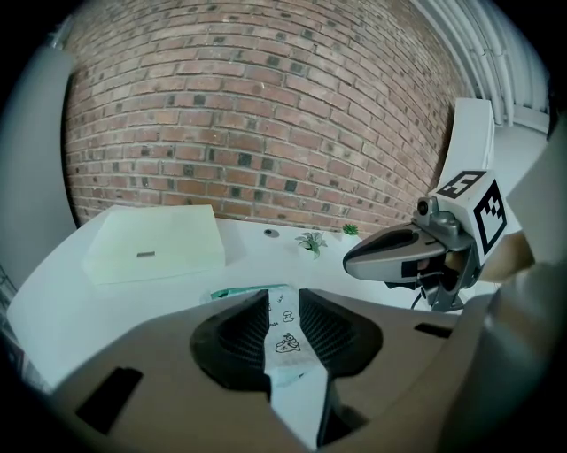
<question>Estimate the camera's range to the surface at [182, 309]. (in cm)</question>
<answer>18.4 centimeters</answer>
<question>Estimate the camera's range to the surface at [232, 204]. (in cm)</question>
<answer>48.1 centimeters</answer>
<question>Estimate the camera's range to the pouch at pixel [283, 337]. (in cm)</question>
<answer>16.3 centimeters</answer>
<question>Estimate the camera's range to the surface at [252, 133]. (in cm)</question>
<answer>37.5 centimeters</answer>
<question>Estimate the camera's range to the surface at [171, 158]. (in cm)</question>
<answer>35.0 centimeters</answer>
<question>Estimate the camera's range to the surface at [402, 172]. (in cm)</question>
<answer>55.2 centimeters</answer>
<question>What is the depth value of the surface at [229, 189] in cm?</question>
<answer>45.1 centimeters</answer>
